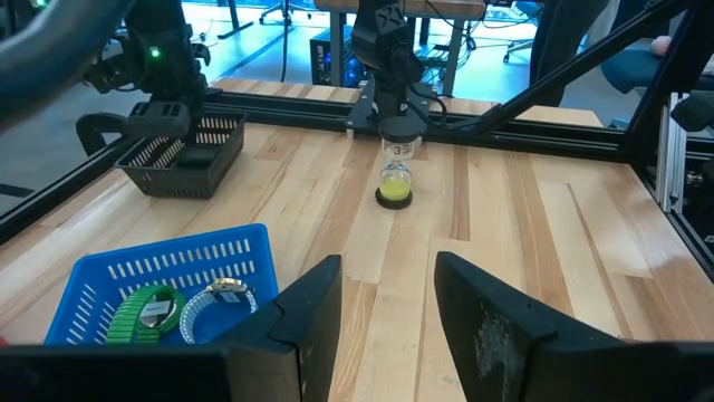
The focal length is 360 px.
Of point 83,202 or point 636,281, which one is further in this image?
point 83,202

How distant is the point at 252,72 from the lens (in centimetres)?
319.5

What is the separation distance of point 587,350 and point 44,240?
1.660 ft

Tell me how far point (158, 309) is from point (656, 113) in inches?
24.46

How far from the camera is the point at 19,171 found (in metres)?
2.004

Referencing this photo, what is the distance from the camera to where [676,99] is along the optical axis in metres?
0.448

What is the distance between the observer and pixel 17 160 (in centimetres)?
209.8

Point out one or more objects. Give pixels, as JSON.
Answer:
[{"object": "silvery ring", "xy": [218, 304]}]

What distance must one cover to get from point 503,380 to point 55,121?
10.785ft

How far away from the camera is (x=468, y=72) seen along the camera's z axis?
303.9 centimetres

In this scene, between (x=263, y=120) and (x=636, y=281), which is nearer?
(x=636, y=281)

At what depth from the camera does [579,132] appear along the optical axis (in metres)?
0.555

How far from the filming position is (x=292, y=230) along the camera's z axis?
0.405 m

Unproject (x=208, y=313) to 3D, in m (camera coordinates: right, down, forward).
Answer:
(-0.132, 0.095, 0.314)

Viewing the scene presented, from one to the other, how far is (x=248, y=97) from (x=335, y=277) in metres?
0.645

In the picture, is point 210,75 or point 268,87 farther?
point 210,75

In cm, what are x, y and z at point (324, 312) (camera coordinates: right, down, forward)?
(-0.7, 2.2, 7.3)

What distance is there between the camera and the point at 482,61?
3.261 m
